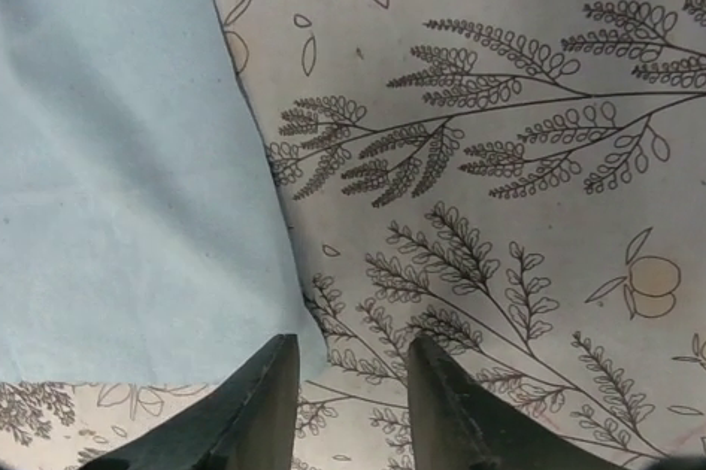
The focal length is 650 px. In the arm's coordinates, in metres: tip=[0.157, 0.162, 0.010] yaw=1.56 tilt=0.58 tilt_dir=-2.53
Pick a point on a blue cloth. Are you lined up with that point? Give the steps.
Blue cloth: at (12, 30)
Spot straight below the gripper: (363, 334)
Gap right in the picture ≈ -0.091 m
Gap up in the picture ≈ 0.068 m
Picture right, in the arm's axes = (cos(yaw), sin(yaw)) = (cos(1.56), sin(1.56)) = (0.011, 1.000)
Picture up, in the arm's axes = (-sin(yaw), cos(yaw)) = (-1.000, 0.011)
Move = gap right * picture right + gap up * picture up = -0.091 * (0.011, 1.000) + 0.068 * (-1.000, 0.011) = (-0.069, -0.090) m
New position = tip + move = (0.157, 0.162) + (-0.069, -0.090) = (0.088, 0.072) m
Length of the move = sqrt((-0.069)^2 + (-0.090)^2) = 0.113 m
Lined up (within 0.02 m)? 0.113 >= 0.02, so no
